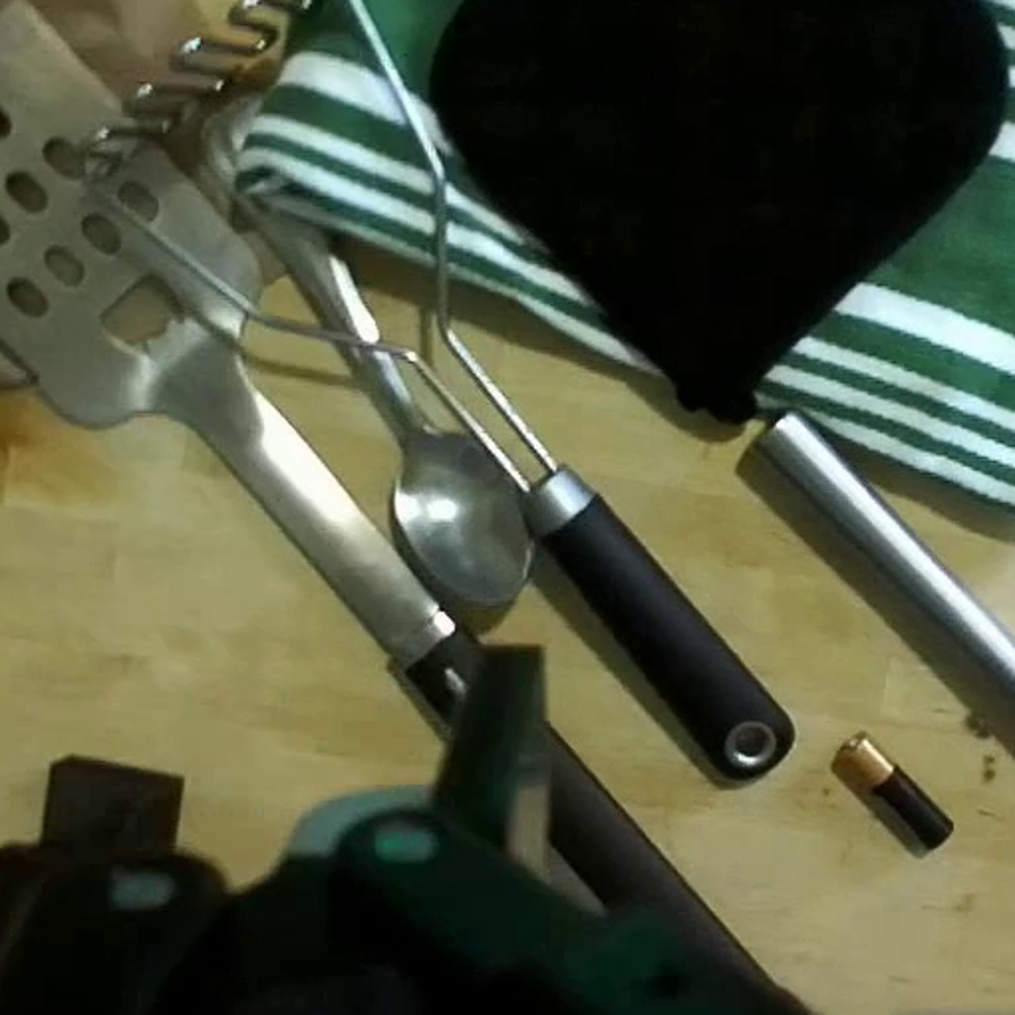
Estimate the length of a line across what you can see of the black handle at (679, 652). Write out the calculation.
Real size ≈ 13.0 cm
Endpoints: (542, 481), (771, 767)
Size in the image = √((771 - 542)² + (767 - 481)²) = 366 px
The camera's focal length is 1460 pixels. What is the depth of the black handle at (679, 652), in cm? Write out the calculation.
Depth = focal length × real size / size in the image = 1460 × 13.0 / 366 = 51.9 cm
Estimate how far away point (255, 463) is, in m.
0.511
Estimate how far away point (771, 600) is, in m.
0.527
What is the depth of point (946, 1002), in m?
0.545
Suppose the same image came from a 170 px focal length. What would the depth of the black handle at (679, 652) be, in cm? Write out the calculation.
Depth = focal length × real size / size in the image = 170 × 13.0 / 366 = 6.0 cm
